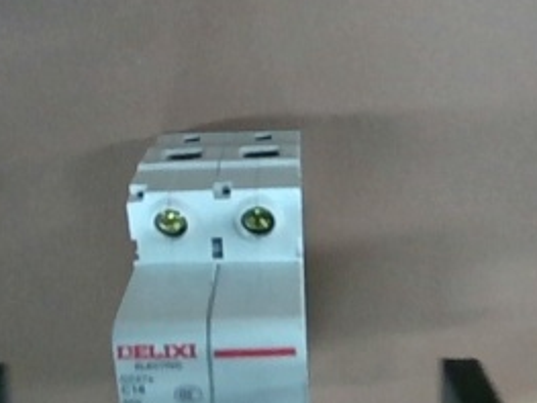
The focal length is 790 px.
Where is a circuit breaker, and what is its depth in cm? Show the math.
Position in the image: (215, 367)
Edge pixels: (112, 343), (306, 336)
Size in pixels = √((306 − 112)² + (343 − 336)²) = 194 px
Real size ≈ 3.6 cm
Distance = focal length × real size ÷ size in pixels = 790 × 3.6 ÷ 194 = 14.7 cm
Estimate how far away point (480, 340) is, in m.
0.216
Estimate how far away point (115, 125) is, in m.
0.201
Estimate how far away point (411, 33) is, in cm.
19.2
